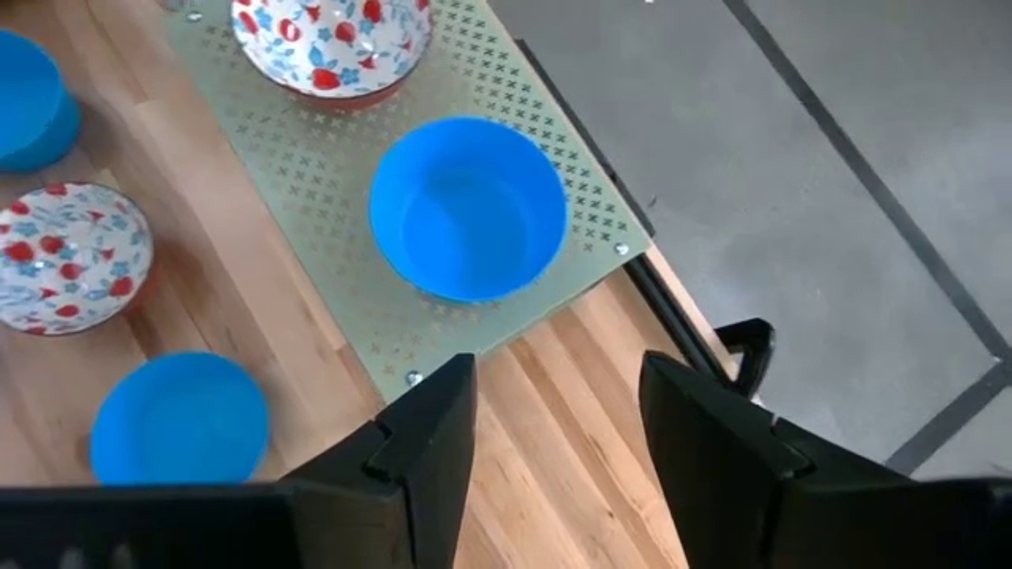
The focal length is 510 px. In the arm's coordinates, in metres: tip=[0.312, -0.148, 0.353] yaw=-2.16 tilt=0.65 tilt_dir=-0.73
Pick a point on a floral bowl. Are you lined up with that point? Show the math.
Floral bowl: at (336, 48)
Where the gripper would land if lowered straight down: (479, 420)
Offset right in the picture ≈ -0.114 m
Offset up in the picture ≈ 0.240 m
Picture right, in the arm's axes = (cos(yaw), sin(yaw)) = (cos(-2.16), sin(-2.16)) = (-0.556, -0.831)
Picture up, in the arm's axes = (-sin(yaw), cos(yaw)) = (0.831, -0.556)
Move = offset right * picture right + offset up * picture up = -0.114 * (-0.556, -0.831) + 0.240 * (0.831, -0.556) = (0.263, -0.039) m
Goal = tip + move = (0.312, -0.148) + (0.263, -0.039) = (0.575, -0.187) m
Distance to move = sqrt(0.263^2 + (-0.039)^2) = 0.266 m
Lined up (within 0.02 m)? 0.266 >= 0.02, so no
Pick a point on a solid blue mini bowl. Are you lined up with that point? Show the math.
Solid blue mini bowl: at (181, 424)
Where the gripper would land if lowered straight down: (479, 420)
Offset right in the picture ≈ -0.244 m
Offset up in the picture ≈ -0.008 m
Picture right, in the arm's axes = (cos(yaw), sin(yaw)) = (cos(-2.16), sin(-2.16)) = (-0.556, -0.831)
Picture up, in the arm's axes = (-sin(yaw), cos(yaw)) = (0.831, -0.556)
Move = offset right * picture right + offset up * picture up = -0.244 * (-0.556, -0.831) + (-0.008) * (0.831, -0.556) = (0.129, 0.207) m
Goal = tip + move = (0.312, -0.148) + (0.129, 0.207) = (0.441, 0.059) m
Distance to move = sqrt(0.129^2 + 0.207^2) = 0.244 m
Lined up (within 0.02 m)? 0.244 >= 0.02, so no
